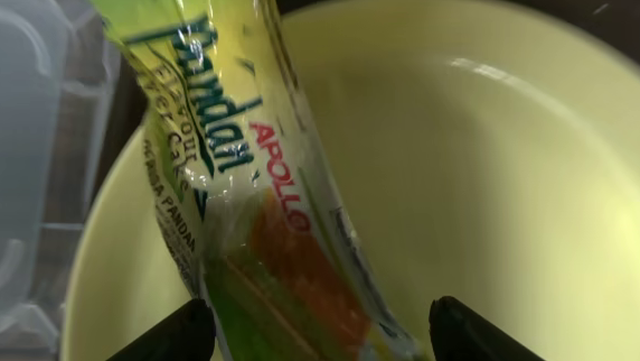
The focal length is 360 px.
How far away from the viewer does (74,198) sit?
0.376 feet

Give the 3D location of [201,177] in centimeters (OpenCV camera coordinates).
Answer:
(-3.0, -0.1, 9.2)

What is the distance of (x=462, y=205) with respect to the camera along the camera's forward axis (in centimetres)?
12.0

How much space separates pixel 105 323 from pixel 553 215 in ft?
0.452

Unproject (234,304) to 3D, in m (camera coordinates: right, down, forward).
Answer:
(-0.022, 0.031, 0.091)

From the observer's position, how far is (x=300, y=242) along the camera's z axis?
90mm

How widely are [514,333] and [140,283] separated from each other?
0.371 feet

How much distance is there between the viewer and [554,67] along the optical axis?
0.366 feet

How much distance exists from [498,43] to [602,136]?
44mm

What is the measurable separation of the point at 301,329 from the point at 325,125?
6.5cm

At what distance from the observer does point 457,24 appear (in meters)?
0.114

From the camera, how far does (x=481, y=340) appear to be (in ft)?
0.224

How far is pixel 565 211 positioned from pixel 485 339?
0.234 ft

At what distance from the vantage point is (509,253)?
117mm

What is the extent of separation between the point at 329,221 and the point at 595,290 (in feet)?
0.299

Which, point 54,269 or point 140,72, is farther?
point 54,269

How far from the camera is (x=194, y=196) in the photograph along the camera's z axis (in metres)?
0.092

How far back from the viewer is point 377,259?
0.116m

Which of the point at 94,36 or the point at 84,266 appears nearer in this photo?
the point at 84,266

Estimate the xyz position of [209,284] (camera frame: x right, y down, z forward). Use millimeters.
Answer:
(-28, 27, 92)

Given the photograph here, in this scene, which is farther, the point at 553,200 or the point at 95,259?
the point at 553,200
